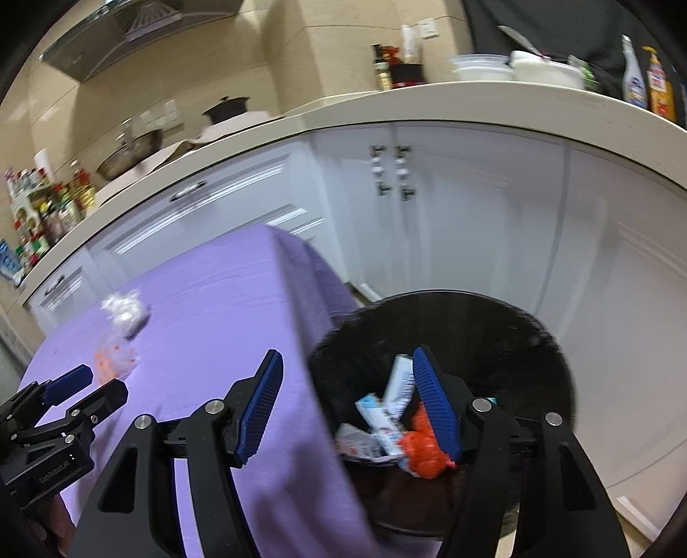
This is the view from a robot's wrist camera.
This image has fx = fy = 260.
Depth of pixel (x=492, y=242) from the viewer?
approximately 15.4 in
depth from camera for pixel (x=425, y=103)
approximately 12.6 in
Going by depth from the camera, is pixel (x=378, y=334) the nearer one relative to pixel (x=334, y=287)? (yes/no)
yes
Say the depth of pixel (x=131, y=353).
approximately 8.5 in
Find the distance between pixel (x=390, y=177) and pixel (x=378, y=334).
approximately 14.5 in
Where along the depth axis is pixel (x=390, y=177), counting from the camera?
approximately 21.1 in
